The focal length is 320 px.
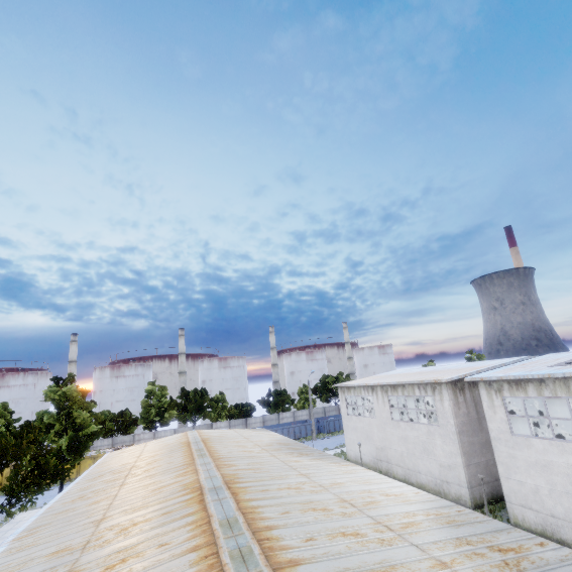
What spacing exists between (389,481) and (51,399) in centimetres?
3014

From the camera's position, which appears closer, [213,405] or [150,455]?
[150,455]

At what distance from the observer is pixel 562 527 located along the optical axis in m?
14.4

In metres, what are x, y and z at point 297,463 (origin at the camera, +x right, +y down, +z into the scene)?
(0.57, 8.50, 14.81)

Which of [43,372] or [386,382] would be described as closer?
[386,382]

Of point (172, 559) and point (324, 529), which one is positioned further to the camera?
point (324, 529)

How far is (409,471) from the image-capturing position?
24.7 m

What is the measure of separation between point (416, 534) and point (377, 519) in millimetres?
1163

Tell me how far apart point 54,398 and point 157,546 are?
2760 cm

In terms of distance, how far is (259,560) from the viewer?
20.0 feet

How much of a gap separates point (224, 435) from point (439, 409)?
16255 mm

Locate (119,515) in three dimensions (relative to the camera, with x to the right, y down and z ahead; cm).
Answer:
(-543, 763, 1053)

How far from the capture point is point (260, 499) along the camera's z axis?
9.69 meters

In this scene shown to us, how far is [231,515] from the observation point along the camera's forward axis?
852 cm

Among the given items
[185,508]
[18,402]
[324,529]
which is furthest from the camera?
[18,402]

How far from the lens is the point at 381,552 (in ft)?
20.8

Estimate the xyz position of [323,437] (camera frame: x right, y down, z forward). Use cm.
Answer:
(601, 2422, 4941)

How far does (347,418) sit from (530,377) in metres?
21.5

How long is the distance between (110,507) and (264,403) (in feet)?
168

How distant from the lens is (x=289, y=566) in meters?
5.87

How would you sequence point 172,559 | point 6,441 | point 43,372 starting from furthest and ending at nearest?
1. point 43,372
2. point 6,441
3. point 172,559

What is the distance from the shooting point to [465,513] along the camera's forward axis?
8362 millimetres

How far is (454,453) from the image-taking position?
20.5 m
